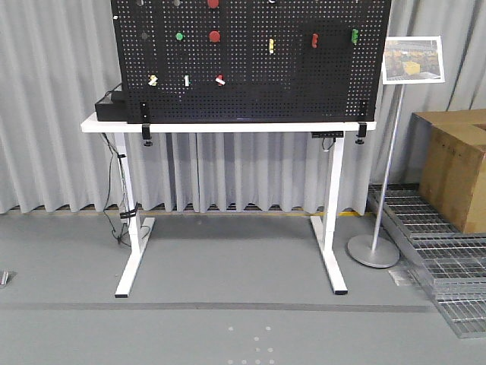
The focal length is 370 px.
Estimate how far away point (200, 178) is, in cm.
232.2
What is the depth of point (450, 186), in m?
1.907
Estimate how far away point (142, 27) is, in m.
1.363
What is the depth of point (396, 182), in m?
2.656
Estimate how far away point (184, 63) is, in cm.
139.3
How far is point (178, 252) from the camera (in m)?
2.134
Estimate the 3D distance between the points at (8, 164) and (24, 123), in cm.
29.5
